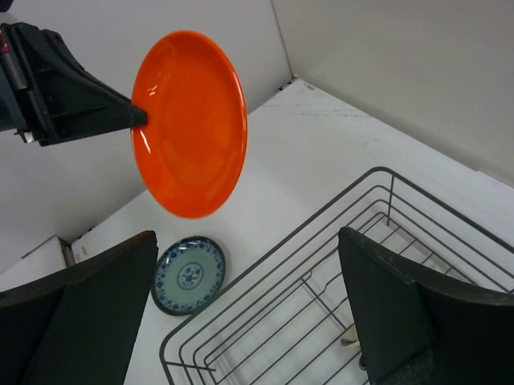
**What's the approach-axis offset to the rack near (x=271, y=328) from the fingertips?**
~7.4 centimetres

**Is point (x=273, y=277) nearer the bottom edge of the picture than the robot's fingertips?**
Yes

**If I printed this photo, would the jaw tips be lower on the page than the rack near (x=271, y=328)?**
No

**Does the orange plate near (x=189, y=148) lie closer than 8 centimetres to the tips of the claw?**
No

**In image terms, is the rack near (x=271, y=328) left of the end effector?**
No

